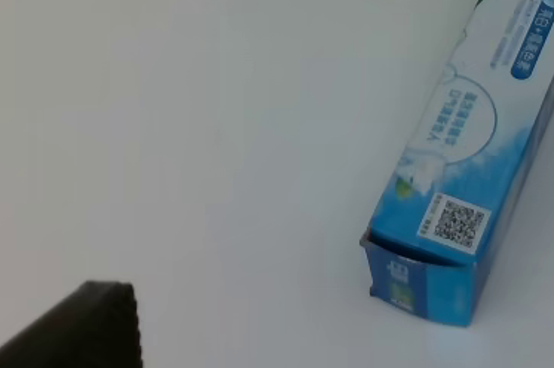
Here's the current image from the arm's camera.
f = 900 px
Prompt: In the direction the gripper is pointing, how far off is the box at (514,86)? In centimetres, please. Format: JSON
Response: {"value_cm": 21.7}

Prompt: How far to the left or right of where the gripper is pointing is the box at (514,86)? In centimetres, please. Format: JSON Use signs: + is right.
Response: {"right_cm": 4.0}

